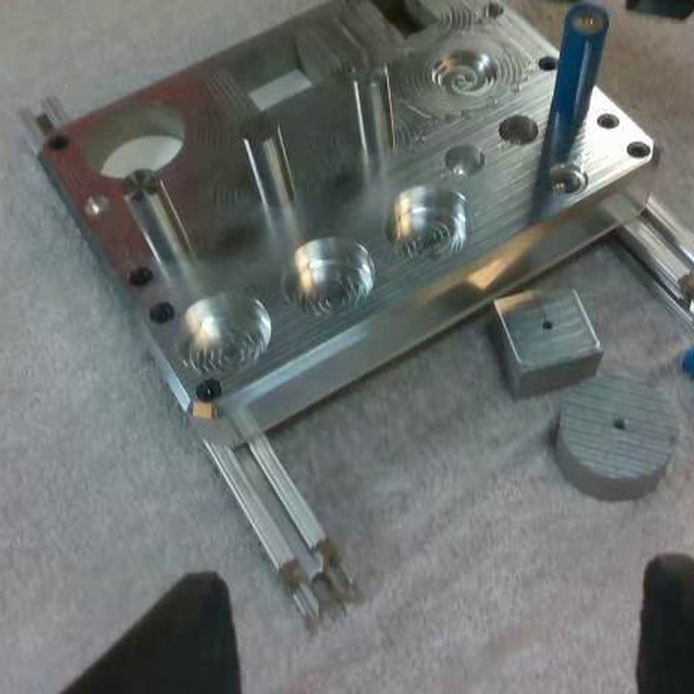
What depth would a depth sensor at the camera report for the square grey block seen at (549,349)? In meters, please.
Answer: 0.403
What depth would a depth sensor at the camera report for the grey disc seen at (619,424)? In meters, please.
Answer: 0.386
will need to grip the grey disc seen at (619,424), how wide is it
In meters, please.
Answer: 0.047
